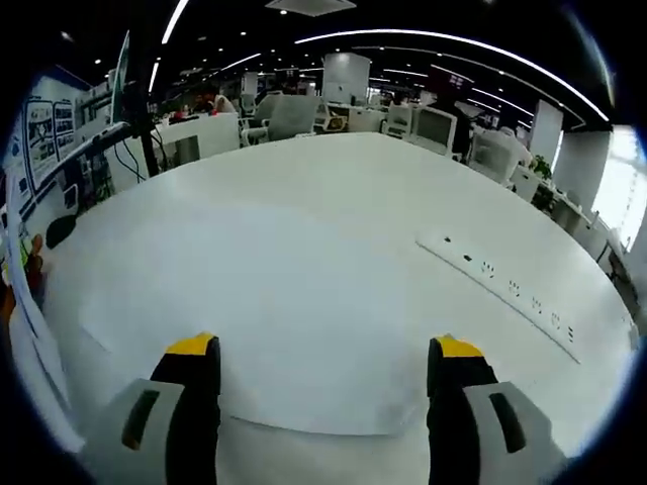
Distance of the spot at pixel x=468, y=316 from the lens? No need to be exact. approximately 14 cm
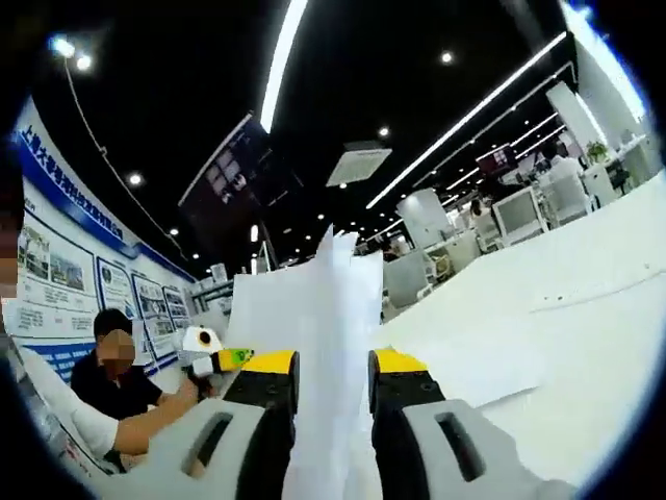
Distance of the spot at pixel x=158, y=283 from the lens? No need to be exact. approximately 262 cm
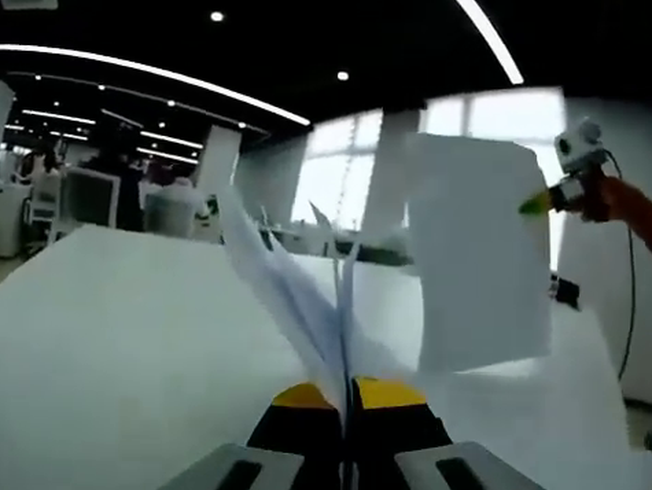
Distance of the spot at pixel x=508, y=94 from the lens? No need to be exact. approximately 228 cm
